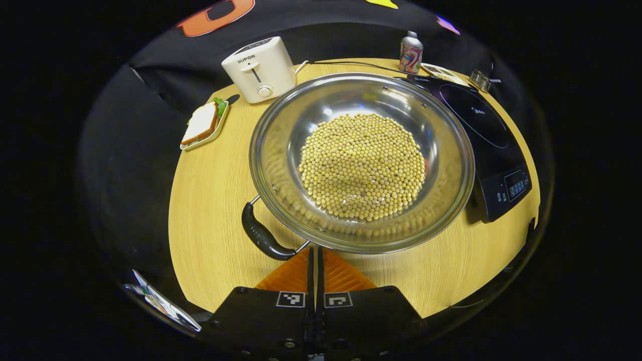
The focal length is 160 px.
Query: Estimate depth: the white toaster at (261, 70). No need to be exact.
Result: 214 mm
Query: distance from camera to the sandwich plate at (203, 125)? No need to be exact.
Result: 258 mm
Query: Estimate depth: pixel (198, 193). No need to be exact.
Result: 231 mm
Query: Report the depth value at the steel pot at (441, 150). No need to be exact.
Result: 175 mm
Query: How much distance lies between the sandwich plate at (203, 125) and the steel pot at (441, 150), point to point? No need to be exact.
Result: 443 mm
Query: Check: pixel (415, 279) nearer than 85 mm to camera?
Result: nope
Query: how far away is the white toaster at (261, 70) from pixel (323, 206)
No need to be exact.
Result: 296 mm
